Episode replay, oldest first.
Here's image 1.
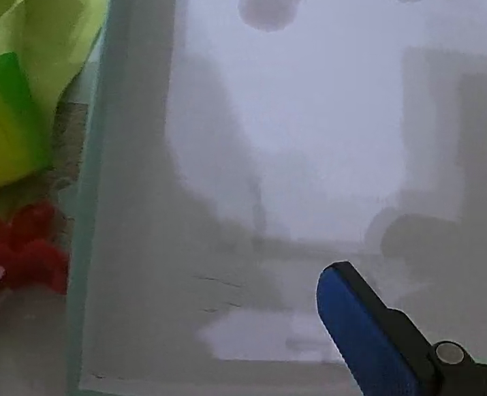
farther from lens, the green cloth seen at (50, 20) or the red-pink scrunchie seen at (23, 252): The green cloth.
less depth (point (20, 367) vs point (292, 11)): Point (20, 367).
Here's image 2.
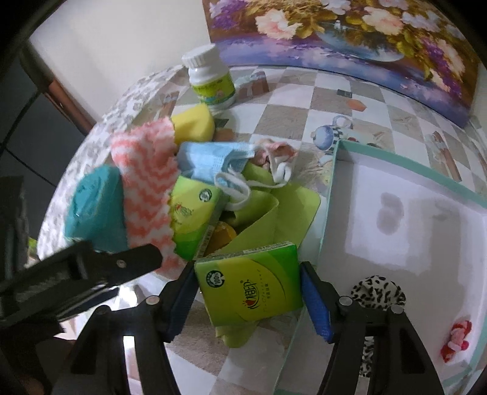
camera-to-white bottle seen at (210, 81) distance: 8 in.
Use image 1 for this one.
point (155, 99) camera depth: 7 in.
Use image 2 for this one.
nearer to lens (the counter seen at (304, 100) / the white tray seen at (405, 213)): The white tray.
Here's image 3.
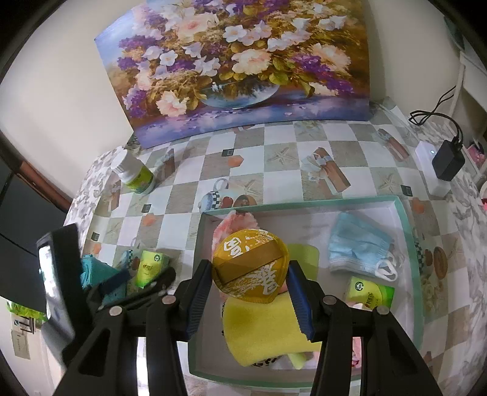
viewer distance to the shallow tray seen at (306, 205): 10 in.
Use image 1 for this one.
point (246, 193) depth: 7 in.
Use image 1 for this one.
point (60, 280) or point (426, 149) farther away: Point (426, 149).
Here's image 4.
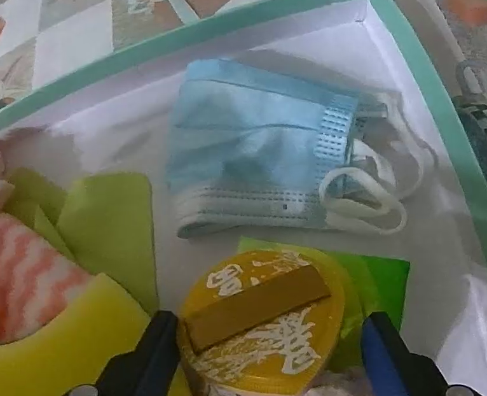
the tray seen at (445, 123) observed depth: 6 in.
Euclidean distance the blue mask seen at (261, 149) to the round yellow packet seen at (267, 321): 3 in.
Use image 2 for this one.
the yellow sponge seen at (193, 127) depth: 8 in.
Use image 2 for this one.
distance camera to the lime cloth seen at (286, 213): 7 in.
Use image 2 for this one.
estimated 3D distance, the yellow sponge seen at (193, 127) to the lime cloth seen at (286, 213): 6 in.
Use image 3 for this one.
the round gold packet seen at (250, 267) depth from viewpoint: 4 in.
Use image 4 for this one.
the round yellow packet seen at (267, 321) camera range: 4 in.
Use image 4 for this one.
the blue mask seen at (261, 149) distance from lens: 6 in.
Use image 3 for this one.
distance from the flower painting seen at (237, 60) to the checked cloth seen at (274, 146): 8 in.
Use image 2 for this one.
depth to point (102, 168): 5 in.
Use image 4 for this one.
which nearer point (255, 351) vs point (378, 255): Point (255, 351).
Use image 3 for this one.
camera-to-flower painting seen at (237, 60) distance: 11 in.
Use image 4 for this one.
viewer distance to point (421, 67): 6 in.
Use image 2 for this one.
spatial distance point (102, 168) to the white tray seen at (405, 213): 12 in.
